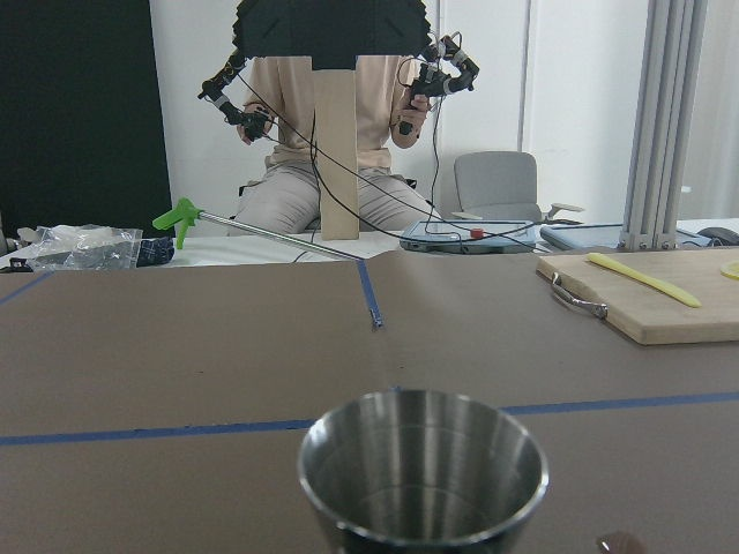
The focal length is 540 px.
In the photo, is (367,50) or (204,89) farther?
(204,89)

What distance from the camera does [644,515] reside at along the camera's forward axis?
0.843 ft

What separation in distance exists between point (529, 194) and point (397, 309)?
2.22m

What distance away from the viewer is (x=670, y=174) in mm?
698

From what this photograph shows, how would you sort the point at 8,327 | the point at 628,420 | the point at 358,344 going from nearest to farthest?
the point at 628,420 < the point at 358,344 < the point at 8,327

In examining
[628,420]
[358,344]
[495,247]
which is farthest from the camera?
[495,247]

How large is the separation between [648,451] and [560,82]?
8.626 feet

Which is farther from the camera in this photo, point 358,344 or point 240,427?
point 358,344

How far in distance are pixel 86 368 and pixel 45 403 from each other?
5.3 centimetres

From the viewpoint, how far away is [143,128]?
2.32 meters

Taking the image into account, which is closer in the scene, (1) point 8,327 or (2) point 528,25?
(1) point 8,327

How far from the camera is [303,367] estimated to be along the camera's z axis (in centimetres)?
41.7

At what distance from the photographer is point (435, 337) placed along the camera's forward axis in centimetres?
46.9

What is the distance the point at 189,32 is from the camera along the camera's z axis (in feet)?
7.53

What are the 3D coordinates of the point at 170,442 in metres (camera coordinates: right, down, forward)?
(-0.121, 0.099, 0.325)

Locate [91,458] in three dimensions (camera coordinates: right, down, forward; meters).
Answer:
(-0.161, 0.104, 0.310)

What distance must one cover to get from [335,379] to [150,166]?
225.9 cm

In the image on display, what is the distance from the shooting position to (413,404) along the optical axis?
0.24 m

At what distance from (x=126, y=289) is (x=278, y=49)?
78.6 cm

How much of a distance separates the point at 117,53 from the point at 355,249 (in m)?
1.68

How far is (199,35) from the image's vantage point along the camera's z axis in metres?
2.30

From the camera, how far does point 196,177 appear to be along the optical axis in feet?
8.09

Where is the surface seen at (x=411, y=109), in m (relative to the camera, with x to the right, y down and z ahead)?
(0.127, -0.526, 1.651)
